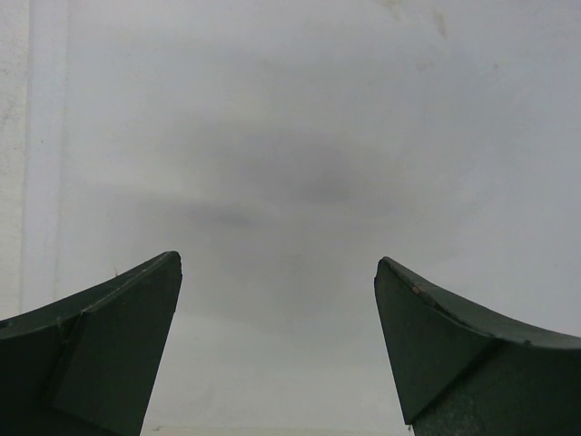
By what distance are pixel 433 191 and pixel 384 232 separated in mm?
46

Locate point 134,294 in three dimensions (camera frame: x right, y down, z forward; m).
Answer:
(-0.046, 0.022, 0.106)

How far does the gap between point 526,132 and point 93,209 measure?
0.305 m

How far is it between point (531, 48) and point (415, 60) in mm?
84

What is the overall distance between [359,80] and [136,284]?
0.190 meters

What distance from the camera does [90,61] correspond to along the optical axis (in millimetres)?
206

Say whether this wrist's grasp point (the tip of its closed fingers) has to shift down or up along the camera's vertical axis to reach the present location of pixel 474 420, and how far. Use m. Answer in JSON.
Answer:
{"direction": "down", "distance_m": 0.023}

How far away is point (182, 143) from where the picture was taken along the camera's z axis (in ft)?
0.740

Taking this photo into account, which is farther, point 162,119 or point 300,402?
point 300,402

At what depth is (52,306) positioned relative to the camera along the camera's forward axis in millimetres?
90

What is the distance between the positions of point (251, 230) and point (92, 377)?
0.166m

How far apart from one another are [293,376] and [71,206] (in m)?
0.202

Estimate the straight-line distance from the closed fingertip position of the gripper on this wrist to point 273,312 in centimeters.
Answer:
12.5

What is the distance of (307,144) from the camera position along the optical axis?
0.237 m

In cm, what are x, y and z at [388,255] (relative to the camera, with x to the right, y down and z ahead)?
(7.4, 2.5, 26.5)

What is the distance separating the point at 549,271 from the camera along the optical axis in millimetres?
290

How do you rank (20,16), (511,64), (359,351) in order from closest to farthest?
(20,16), (511,64), (359,351)

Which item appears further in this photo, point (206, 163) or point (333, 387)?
point (333, 387)

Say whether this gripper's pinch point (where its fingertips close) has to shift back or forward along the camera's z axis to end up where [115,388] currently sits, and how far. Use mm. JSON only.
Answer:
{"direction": "back", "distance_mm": 54}

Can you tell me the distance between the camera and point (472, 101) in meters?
0.245

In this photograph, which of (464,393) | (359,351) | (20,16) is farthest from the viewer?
(359,351)

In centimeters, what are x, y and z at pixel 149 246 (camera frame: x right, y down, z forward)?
(-9.3, 1.6, 23.9)

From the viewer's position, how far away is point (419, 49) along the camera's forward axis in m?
0.231

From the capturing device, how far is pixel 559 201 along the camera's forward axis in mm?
274

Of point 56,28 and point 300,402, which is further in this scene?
point 300,402

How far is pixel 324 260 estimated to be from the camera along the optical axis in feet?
0.850

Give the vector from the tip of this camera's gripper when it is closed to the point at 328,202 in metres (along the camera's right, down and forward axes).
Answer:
(0.032, -0.031, 0.099)
